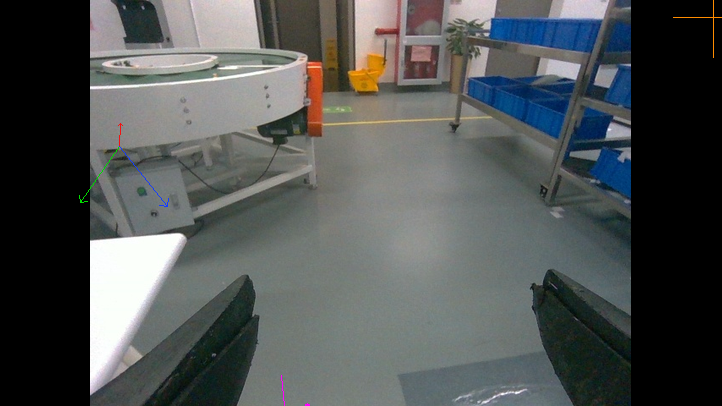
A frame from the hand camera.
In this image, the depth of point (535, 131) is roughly two hundred thirty centimetres.
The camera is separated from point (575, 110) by one hundred ninety centimetres.
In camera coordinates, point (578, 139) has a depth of two hundred eleven centimetres.
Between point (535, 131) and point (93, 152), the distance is two hundred forty-four centimetres.
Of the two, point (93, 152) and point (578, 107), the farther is point (578, 107).
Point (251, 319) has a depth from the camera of ten centimetres.
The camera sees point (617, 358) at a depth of seven centimetres.
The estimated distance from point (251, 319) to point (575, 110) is two hundred twenty-four centimetres.
